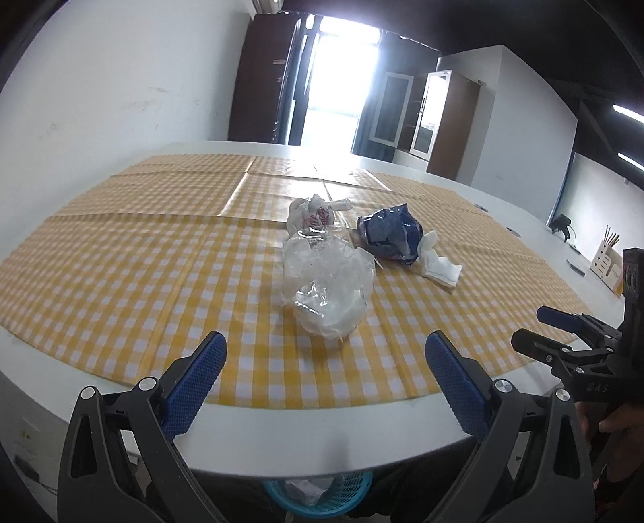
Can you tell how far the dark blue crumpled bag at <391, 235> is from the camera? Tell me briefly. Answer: Roughly 0.295 m from the viewpoint.
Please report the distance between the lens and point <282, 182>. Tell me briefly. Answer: Its depth is about 0.514 m.
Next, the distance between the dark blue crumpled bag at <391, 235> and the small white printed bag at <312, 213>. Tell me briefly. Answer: Approximately 0.100 m.
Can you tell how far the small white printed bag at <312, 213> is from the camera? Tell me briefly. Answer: The small white printed bag at <312, 213> sits about 0.298 m away.
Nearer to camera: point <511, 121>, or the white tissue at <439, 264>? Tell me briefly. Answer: The white tissue at <439, 264>, I think.
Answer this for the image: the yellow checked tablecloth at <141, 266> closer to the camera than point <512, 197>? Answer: yes
